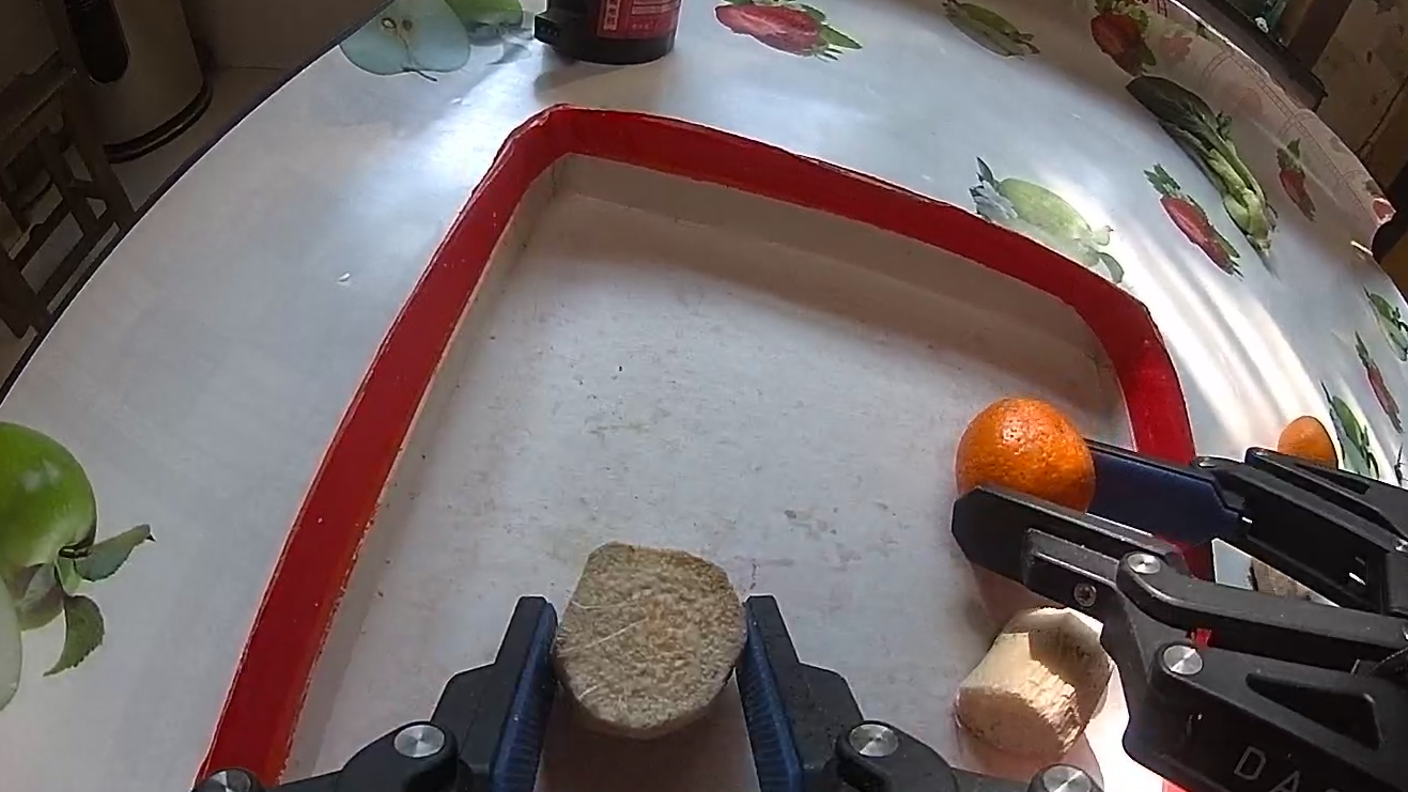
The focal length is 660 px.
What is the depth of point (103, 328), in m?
0.130
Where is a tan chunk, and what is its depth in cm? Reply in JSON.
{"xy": [650, 634], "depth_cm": 10.3}
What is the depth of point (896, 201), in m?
0.170
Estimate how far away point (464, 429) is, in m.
0.148
